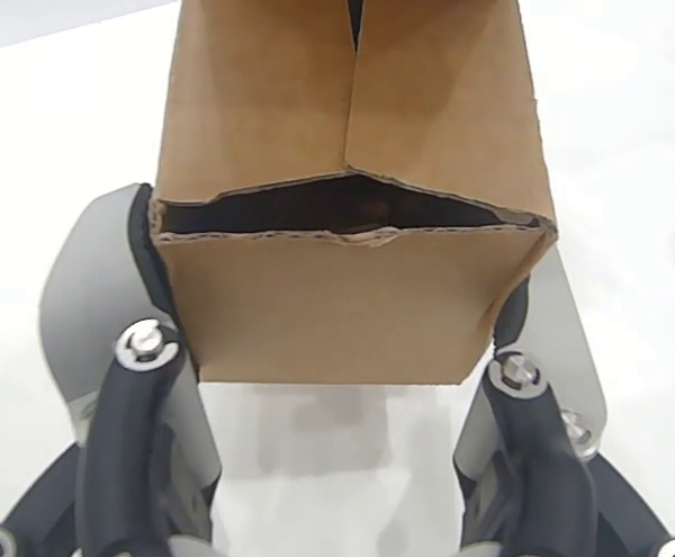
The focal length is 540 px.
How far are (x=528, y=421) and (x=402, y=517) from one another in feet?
0.34

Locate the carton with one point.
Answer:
[352,114]

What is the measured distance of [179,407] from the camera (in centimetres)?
8.7

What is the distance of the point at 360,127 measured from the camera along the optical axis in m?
0.09

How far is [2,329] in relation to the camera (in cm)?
19.7

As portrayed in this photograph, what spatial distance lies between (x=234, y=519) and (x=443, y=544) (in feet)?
0.21

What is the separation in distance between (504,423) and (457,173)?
0.139 ft

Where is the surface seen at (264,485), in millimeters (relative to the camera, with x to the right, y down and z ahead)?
(-23, 65, 174)

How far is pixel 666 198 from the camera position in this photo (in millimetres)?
263

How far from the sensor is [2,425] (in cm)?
17.7

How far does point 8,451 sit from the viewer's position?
0.17m

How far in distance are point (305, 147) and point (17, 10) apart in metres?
1.79

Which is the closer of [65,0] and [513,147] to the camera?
[513,147]

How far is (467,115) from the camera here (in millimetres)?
99

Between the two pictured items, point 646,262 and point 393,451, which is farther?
point 646,262

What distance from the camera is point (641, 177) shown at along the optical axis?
0.27 metres

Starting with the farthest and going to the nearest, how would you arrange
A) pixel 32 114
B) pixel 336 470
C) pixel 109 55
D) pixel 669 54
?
pixel 669 54 → pixel 109 55 → pixel 32 114 → pixel 336 470

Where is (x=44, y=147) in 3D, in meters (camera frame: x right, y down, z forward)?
(-0.142, -0.063, 0.252)
